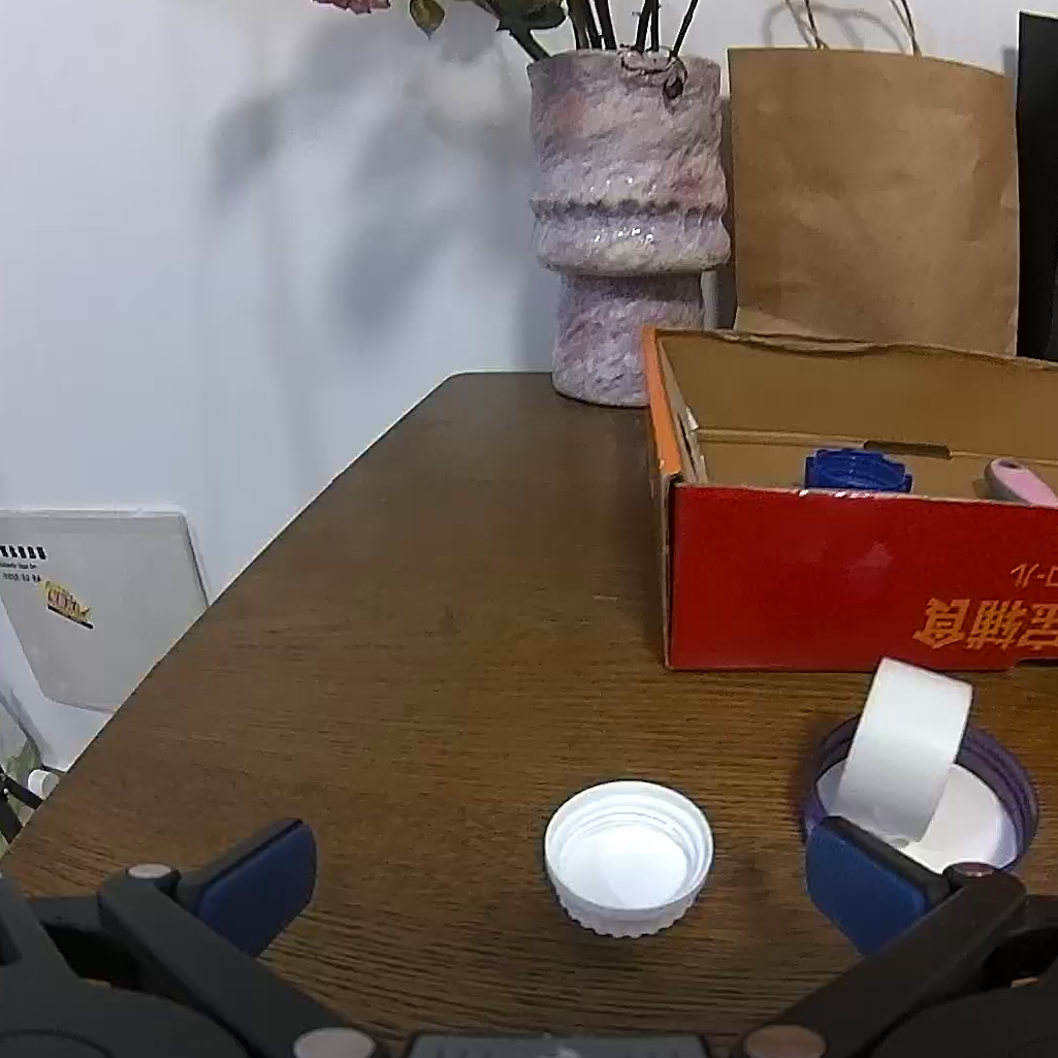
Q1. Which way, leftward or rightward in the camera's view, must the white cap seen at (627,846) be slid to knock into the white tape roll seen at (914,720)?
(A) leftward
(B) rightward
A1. (B) rightward

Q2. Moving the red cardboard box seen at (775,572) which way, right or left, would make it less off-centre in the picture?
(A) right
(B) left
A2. (B) left

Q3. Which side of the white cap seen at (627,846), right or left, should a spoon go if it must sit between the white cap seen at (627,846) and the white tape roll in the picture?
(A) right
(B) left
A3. (A) right

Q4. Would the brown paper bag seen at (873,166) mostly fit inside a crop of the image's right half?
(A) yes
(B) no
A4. (A) yes

